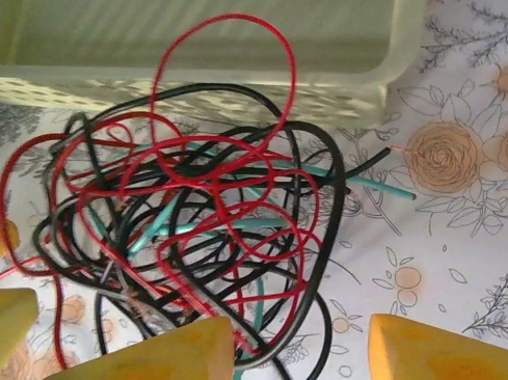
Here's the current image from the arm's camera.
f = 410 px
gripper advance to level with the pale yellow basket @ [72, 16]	23.5 centimetres
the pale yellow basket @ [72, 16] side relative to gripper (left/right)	Left
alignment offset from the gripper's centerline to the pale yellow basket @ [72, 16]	Left 15.6 centimetres / up 5.8 centimetres
